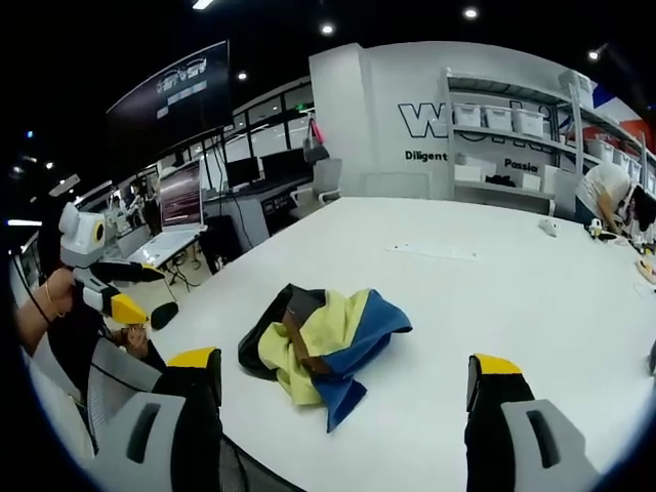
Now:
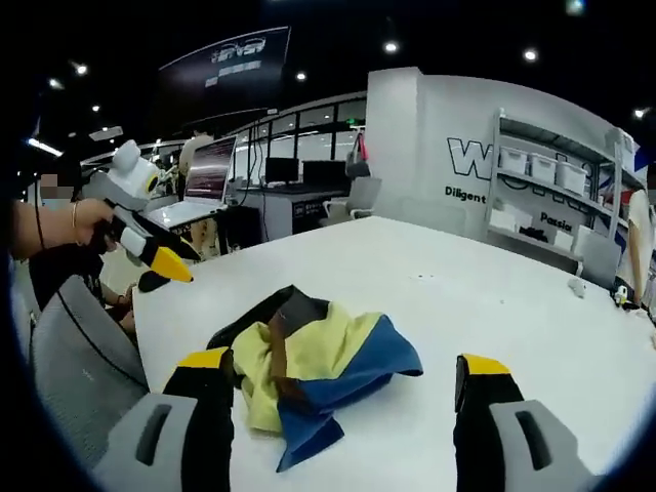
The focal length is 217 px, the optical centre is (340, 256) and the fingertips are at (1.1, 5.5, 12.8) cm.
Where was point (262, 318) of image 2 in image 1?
[276, 318]
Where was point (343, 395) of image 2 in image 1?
[357, 359]
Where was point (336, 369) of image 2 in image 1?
[346, 340]
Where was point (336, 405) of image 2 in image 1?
[354, 368]
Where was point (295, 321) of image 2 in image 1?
[303, 313]
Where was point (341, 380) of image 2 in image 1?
[352, 348]
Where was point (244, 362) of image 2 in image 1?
[273, 357]
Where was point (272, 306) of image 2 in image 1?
[280, 306]
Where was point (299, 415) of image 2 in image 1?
[330, 384]
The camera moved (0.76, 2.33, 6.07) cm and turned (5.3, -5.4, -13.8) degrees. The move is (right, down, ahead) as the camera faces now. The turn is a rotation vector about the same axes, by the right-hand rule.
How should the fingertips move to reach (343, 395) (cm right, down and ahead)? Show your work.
Match in image 1: (357, 359)
Lens distortion: too large to triangulate
Depth ≈ 17.7 cm
Right of the camera ≈ 0.3 cm
Down from the camera ≈ 13.2 cm
From the fingertips = (right, down, depth) − fingertips = (0.3, 13.2, 17.7) − (1.1, 5.5, 12.8) = (-0.8, 7.7, 4.9) cm
Between the fingers? no
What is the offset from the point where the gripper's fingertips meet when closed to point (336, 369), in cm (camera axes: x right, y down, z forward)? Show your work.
Match in image 1: (346, 340)
Lens distortion: small
Corrected for the turn = (346, 340) rotated by (-5.3, 5.4, 13.8) degrees = (343, 366)
Parallax in x = 343 − 336 = 7 px, too small to triangulate
Depth ≈ 21.7 cm
Right of the camera ≈ -0.4 cm
Down from the camera ≈ 12.5 cm
From the fingertips = (right, down, depth) − fingertips = (-0.4, 12.5, 21.7) − (1.1, 5.5, 12.8) = (-1.5, 7.0, 8.9) cm
Between the fingers? no
